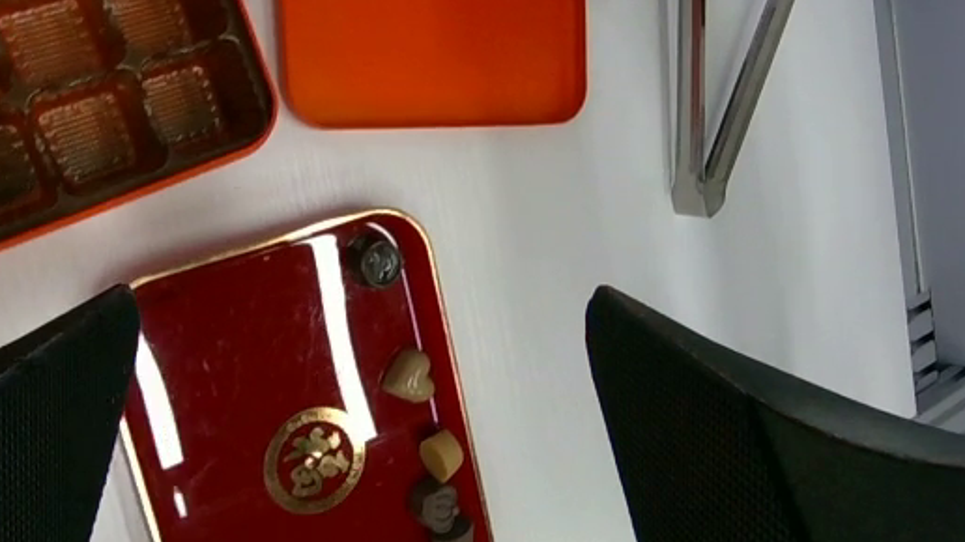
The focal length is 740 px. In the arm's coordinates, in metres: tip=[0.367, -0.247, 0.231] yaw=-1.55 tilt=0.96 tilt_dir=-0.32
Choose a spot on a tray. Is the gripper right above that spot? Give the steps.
Tray: at (270, 346)
Where the gripper would land: (174, 264)
Error right in the picture ~ 0.049 m
Error up in the picture ~ -0.042 m
Picture right, in the arm's axes = (cos(yaw), sin(yaw)) = (cos(-1.55), sin(-1.55)) = (0.021, -1.000)
Picture up, in the arm's axes = (-sin(yaw), cos(yaw)) = (1.000, 0.021)
Move = error right * picture right + error up * picture up = 0.049 * (0.021, -1.000) + (-0.042) * (1.000, 0.021) = (-0.041, -0.050) m
New position = tip + move = (0.367, -0.247) + (-0.041, -0.050) = (0.326, -0.297) m
Distance to move = sqrt((-0.041)**2 + (-0.050)**2) = 0.065 m
Lined up (within 0.02 m)? 0.065 >= 0.02, so no
